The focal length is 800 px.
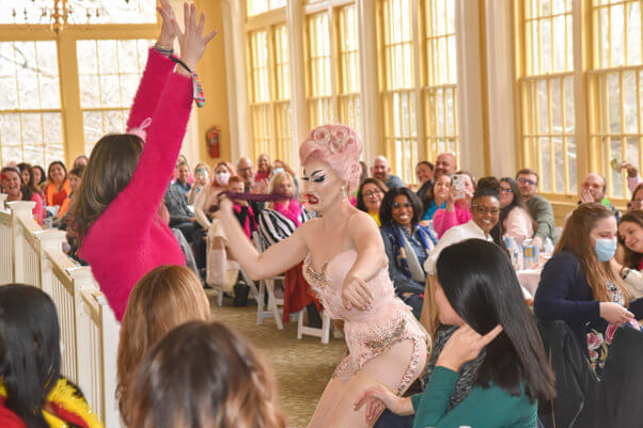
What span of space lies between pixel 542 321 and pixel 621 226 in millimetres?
1635

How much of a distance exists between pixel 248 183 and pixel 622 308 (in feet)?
23.8

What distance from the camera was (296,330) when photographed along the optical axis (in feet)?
22.9

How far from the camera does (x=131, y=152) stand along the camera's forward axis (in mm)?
1989

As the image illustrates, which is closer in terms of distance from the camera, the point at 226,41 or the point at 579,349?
the point at 579,349

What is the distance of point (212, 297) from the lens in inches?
346

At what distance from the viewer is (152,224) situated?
2088 millimetres

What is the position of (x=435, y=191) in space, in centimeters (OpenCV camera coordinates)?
(105, -21, 739)

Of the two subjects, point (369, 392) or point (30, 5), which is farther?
point (30, 5)

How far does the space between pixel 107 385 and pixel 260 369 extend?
1745mm

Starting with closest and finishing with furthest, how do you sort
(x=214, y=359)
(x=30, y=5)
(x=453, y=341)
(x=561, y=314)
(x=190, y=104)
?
(x=214, y=359)
(x=190, y=104)
(x=453, y=341)
(x=561, y=314)
(x=30, y=5)

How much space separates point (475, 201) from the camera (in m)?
4.91

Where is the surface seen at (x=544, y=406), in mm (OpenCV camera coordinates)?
(852, 736, 3068)

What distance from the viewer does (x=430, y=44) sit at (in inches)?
404

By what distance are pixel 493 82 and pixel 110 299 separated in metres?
7.28

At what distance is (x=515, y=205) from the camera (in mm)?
6579

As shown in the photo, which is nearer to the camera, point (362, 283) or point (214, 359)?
point (214, 359)

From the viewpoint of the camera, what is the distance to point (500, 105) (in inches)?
348

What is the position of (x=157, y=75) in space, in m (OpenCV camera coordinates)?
(-0.46, -0.39, 2.26)

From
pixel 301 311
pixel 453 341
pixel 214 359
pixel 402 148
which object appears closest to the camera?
pixel 214 359

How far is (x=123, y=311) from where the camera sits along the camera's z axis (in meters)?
2.18

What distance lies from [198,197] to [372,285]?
22.8 feet

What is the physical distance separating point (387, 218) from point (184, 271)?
3962 mm
